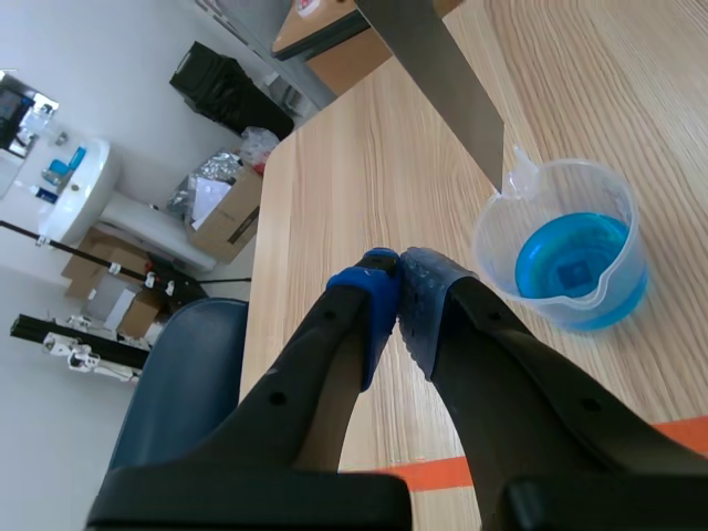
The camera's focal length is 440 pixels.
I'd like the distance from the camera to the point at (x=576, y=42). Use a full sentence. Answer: Looking through the camera, the point at (x=576, y=42) is about 40.3cm away.
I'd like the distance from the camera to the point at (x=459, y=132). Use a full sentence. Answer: Looking through the camera, the point at (x=459, y=132) is about 17.3cm away.
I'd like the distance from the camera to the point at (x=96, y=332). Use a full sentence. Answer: Looking through the camera, the point at (x=96, y=332) is about 170.1cm away.
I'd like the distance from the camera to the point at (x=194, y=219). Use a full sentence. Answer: Looking through the camera, the point at (x=194, y=219) is about 208.2cm away.
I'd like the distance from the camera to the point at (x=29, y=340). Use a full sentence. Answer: Looking through the camera, the point at (x=29, y=340) is about 146.3cm away.
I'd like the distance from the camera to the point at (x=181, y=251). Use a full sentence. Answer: Looking through the camera, the point at (x=181, y=251) is about 216.7cm away.
